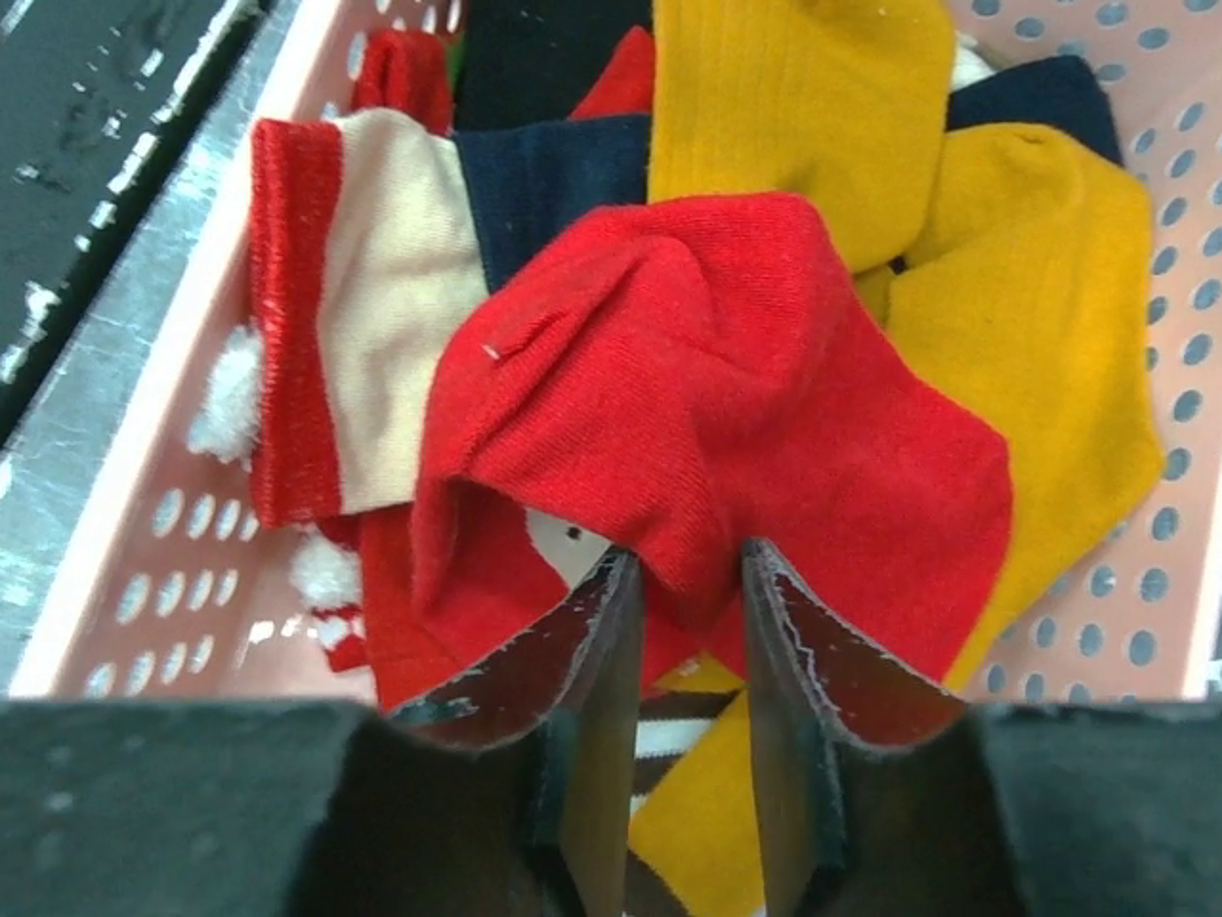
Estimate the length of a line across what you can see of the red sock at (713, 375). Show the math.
Physical size ≈ 8.4 cm
Opposite edges: (708, 649), (717, 197)
Apparent size = sqrt((717 - 708)^2 + (649 - 197)^2) = 452 px
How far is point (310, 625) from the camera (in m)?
0.20
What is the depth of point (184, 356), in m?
0.13
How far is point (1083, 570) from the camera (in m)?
0.21
